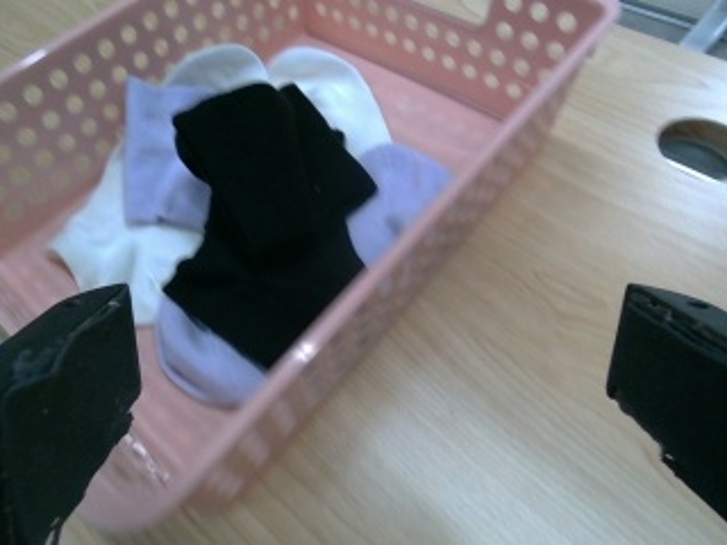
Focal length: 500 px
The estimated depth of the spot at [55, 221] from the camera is 274mm.
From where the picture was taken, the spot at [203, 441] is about 214mm away.
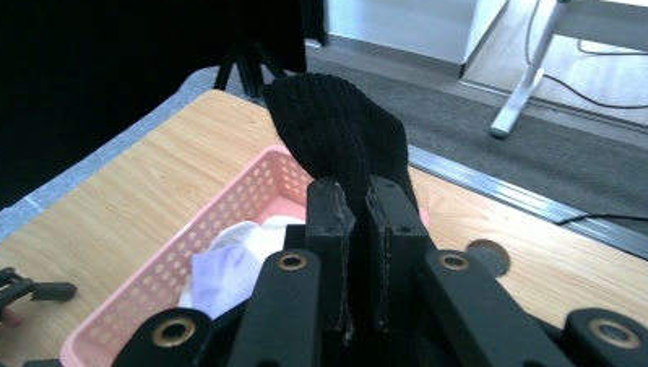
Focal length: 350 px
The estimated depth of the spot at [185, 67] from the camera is 1395mm.
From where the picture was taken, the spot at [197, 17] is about 1306mm away.
